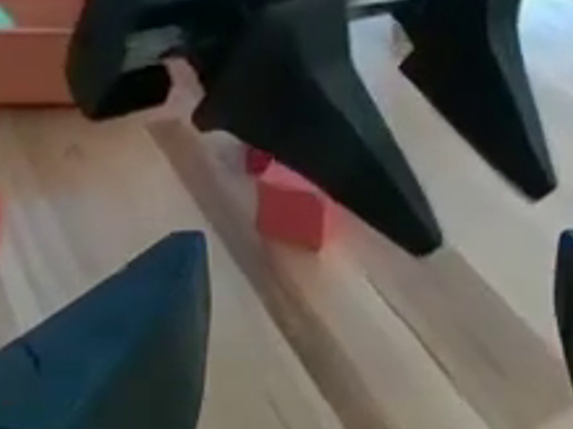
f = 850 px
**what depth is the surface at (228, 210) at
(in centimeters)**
38.3

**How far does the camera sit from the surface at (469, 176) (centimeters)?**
40.7

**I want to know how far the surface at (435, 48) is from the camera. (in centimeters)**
28.7

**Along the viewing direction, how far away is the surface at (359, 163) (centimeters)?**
23.4

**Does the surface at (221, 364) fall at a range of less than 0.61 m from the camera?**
yes

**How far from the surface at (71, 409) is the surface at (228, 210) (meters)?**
0.317

